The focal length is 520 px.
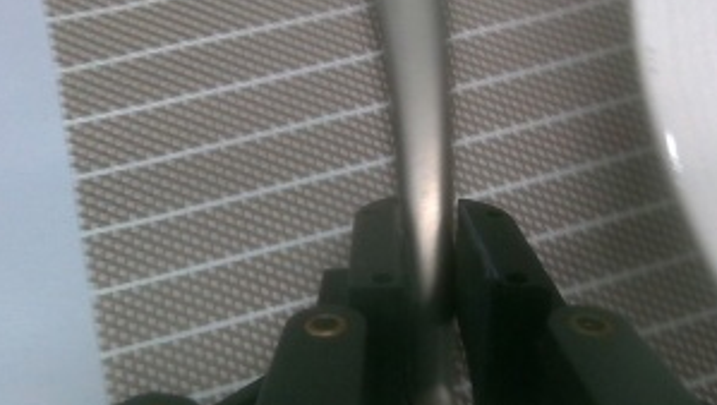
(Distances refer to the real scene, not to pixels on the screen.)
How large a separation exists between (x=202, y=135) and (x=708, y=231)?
0.10m

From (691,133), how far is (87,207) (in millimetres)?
115

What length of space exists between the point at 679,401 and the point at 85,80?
0.402 ft

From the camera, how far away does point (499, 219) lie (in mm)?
86

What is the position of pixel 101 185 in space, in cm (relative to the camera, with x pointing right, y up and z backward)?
(-5.4, 0.4, -11.1)

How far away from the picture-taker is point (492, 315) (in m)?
0.07

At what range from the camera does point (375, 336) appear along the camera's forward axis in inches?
2.90

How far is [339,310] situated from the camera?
0.07 m

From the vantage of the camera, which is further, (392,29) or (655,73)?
(392,29)

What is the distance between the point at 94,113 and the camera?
0.375 feet

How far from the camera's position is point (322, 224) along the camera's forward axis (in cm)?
11.0

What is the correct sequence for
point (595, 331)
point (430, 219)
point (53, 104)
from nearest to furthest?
point (595, 331), point (430, 219), point (53, 104)

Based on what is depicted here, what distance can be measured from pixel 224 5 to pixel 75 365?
83mm

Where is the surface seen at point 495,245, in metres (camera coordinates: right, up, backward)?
(0.021, -0.007, -0.079)

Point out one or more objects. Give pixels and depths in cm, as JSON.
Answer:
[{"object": "placemat", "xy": [231, 164], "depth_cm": 11.3}, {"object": "metal utensil", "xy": [413, 104], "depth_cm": 10.8}]

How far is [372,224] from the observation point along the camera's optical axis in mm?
87

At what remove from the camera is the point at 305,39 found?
0.12m

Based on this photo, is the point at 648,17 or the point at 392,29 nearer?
the point at 648,17
